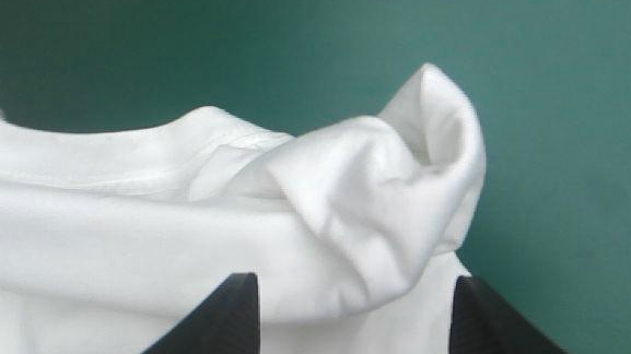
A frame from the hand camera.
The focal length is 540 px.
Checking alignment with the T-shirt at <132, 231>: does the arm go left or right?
Left, judging by the image.
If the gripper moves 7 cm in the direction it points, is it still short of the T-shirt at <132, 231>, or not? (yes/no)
No
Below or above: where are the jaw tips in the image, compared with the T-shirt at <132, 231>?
In the image, the jaw tips are below the T-shirt at <132, 231>.
